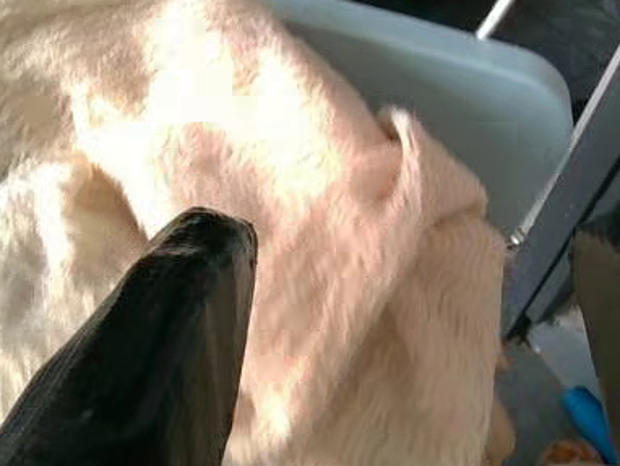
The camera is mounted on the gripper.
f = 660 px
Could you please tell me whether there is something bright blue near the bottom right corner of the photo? Yes, there is a bright blue object near the bottom right corner.
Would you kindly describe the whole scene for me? A fluffy, pale peach and cream cloth is draped in front of a smooth, pale surface with a rounded corner, with bright light falling across its upper part. A dark gripper finger reaches in from the lower left, and part of another shows at the right edge. Grey bars and a few small coloured items, including a blue one, are visible on the right.
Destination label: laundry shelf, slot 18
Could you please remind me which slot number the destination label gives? The destination label gives slot 18.
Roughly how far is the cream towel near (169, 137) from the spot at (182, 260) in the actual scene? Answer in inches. ~4.7 inches
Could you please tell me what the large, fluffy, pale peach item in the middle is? It is a soft piece of fabric that looks like a towel or blanket.
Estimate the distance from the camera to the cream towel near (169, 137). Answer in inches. ~7.6 inches
